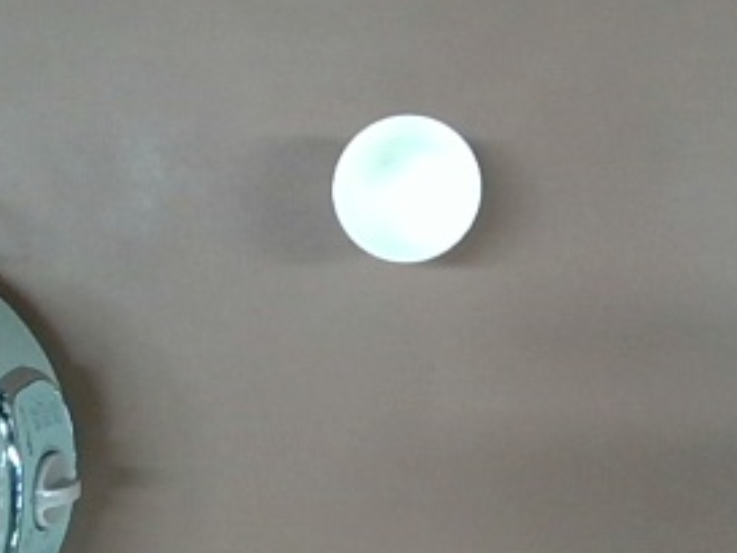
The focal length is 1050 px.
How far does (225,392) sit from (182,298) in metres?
0.063

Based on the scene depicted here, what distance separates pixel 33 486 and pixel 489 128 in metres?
0.326

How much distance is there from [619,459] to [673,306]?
0.100 meters

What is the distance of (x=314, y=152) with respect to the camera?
2.081 ft

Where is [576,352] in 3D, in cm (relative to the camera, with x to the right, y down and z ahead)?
(12.7, 4.6, 63.2)

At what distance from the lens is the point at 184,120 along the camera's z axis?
2.086 feet

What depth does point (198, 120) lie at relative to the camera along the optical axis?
636 millimetres

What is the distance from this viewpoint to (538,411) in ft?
2.076

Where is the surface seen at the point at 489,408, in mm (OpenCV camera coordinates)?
(74, 80, 634)

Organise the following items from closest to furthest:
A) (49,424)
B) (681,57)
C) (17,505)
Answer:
(17,505), (49,424), (681,57)

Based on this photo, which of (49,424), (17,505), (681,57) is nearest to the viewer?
(17,505)

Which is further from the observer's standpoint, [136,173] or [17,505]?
[136,173]

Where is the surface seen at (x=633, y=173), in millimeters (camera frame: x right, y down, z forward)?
(161, -62, 629)

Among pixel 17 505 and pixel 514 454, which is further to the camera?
pixel 514 454

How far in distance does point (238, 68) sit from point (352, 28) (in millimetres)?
72

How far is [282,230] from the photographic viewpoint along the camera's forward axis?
0.636m

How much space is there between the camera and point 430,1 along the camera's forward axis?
0.631 m

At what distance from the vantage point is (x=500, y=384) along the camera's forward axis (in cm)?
63.3

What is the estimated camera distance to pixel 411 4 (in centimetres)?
63.1

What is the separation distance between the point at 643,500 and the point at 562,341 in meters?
0.110

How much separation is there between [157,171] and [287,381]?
149 millimetres

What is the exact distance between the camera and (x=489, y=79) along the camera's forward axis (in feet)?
2.069
